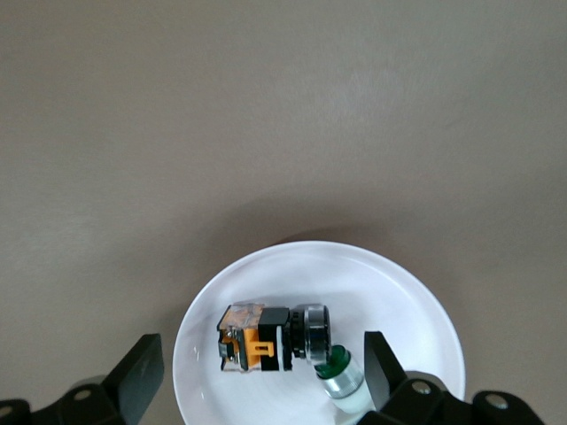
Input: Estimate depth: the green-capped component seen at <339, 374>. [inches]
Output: 8 inches
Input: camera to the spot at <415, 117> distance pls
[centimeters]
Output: 21 centimeters
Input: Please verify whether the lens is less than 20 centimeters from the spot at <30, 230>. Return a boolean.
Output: false
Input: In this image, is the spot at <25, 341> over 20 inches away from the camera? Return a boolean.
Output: false
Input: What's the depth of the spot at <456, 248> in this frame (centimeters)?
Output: 22 centimeters
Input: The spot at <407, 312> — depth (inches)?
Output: 9 inches
